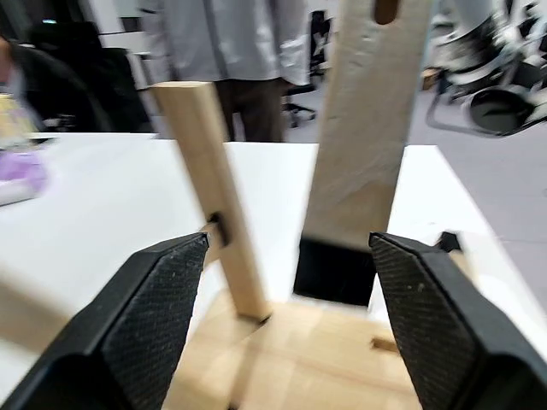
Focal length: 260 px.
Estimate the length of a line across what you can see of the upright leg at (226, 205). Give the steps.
Actual span ≈ 21.5 cm
Opposite edges: (180, 82), (269, 316)
Span in pixels = √((269 - 180)² + (316 - 82)²) = 250 px
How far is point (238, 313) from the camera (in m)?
0.27
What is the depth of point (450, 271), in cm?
6.4
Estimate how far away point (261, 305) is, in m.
0.25
